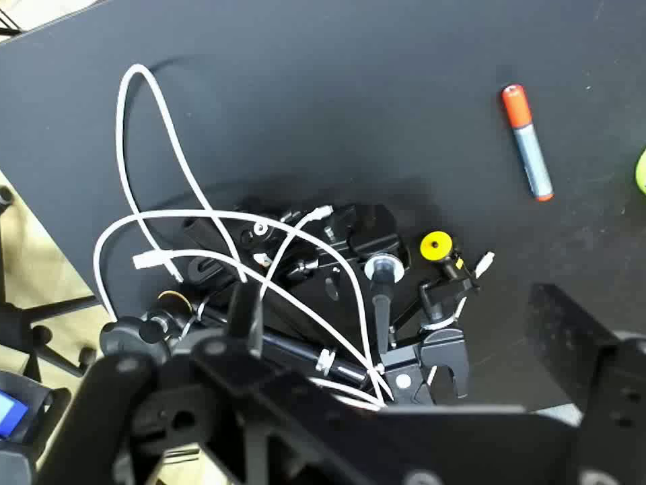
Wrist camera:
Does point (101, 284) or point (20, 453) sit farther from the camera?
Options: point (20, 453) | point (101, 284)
point (20, 453)
